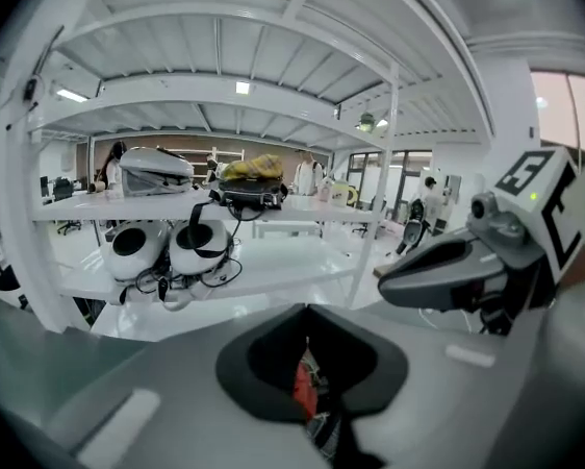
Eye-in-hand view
Looking through the camera, point (383, 237) is about 3.76 metres away.
Of point (359, 291) and point (268, 183), nearest the camera position is point (268, 183).
Comparing point (389, 295) with point (274, 87), the nearer to the camera is point (389, 295).
From where the picture was taken, point (442, 207) is about 2.35 metres away.
